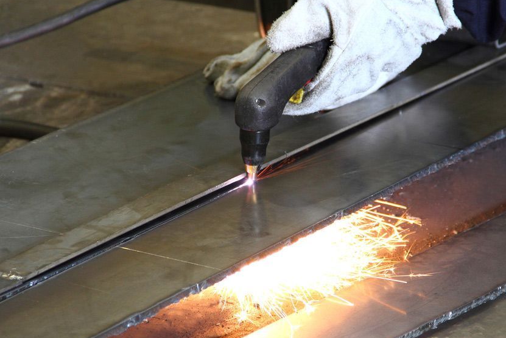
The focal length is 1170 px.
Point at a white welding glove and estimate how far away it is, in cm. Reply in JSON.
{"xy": [237, 68], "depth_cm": 122.3}
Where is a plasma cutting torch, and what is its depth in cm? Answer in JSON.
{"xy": [272, 99], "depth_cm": 99.9}
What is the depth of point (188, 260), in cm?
96.6
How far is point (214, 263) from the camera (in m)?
0.959
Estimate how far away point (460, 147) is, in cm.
111.8
